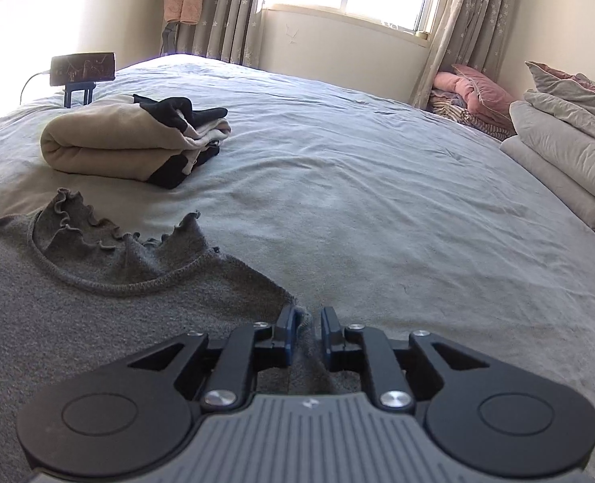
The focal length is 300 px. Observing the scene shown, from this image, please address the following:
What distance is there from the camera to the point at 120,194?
228 mm

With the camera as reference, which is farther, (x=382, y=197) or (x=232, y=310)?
(x=382, y=197)

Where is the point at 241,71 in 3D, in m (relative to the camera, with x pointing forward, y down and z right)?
(1.004, -0.650, -0.219)

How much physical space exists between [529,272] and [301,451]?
334mm

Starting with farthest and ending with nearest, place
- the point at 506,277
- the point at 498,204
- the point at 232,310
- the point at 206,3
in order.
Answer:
1. the point at 206,3
2. the point at 498,204
3. the point at 506,277
4. the point at 232,310

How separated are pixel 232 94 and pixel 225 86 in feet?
0.363

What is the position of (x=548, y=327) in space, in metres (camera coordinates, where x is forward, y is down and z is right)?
(0.190, 0.078, 0.225)

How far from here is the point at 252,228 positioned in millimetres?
223

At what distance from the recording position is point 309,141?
0.419 m

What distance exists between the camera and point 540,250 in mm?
310

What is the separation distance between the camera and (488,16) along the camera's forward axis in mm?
1416

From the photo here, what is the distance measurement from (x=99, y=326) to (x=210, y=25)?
88.50 inches

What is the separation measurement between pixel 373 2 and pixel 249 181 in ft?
7.693

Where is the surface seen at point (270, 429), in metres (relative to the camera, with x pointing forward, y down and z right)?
(0.048, 0.035, -0.005)

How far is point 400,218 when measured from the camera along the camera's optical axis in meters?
0.286

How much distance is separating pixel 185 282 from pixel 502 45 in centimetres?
266.7

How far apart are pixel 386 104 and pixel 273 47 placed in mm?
1352

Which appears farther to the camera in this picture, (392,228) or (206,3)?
(206,3)

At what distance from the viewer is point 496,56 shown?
161.5cm

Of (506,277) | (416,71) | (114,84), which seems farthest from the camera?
(416,71)

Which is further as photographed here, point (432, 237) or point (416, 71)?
point (416, 71)

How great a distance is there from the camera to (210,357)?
82mm

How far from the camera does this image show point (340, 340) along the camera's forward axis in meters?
0.095
